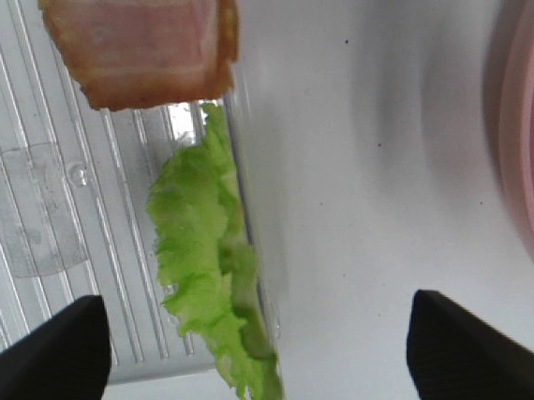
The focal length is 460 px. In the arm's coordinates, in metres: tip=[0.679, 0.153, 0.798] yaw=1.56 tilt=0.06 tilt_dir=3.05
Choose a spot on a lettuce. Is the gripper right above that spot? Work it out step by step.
Lettuce: at (206, 257)
Going straight down, the gripper lands at: (257, 325)
Offset right in the image: about -0.018 m
Offset up in the image: about -0.006 m (as if seen from straight overhead; perspective puts the point's pixel above the landing spot)
Image right, in the arm's axes = (cos(yaw), sin(yaw)) = (cos(1.56), sin(1.56)) = (0.011, 1.000)
Image up, in the arm's axes = (-sin(yaw), cos(yaw)) = (-1.000, 0.011)
Move = offset right * image right + offset up * image up = -0.018 * (0.011, 1.000) + (-0.006) * (-1.000, 0.011) = (0.006, -0.018) m
Goal = tip + move = (0.679, 0.153) + (0.006, -0.018) = (0.685, 0.135) m
Distance to move = sqrt(0.006^2 + (-0.018)^2) = 0.019 m
Lined up (within 0.02 m)? 0.019 < 0.02, so yes
